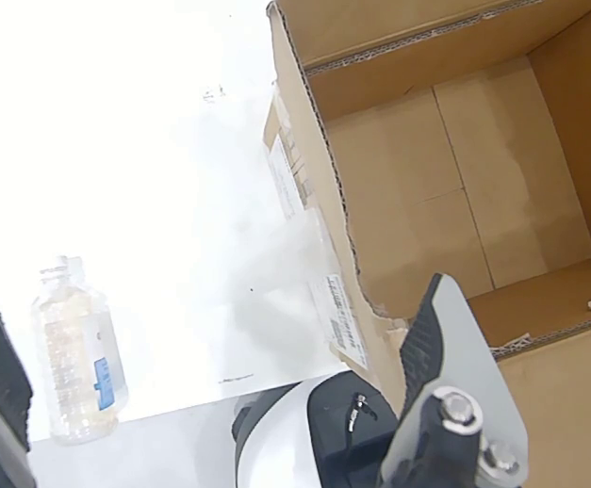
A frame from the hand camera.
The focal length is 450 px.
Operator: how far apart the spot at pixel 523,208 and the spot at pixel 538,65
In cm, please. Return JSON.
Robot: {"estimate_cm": 14.8}
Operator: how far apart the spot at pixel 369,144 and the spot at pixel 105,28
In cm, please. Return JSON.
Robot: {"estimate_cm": 30.7}
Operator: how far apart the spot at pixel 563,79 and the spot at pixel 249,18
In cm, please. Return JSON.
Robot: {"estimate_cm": 31.7}
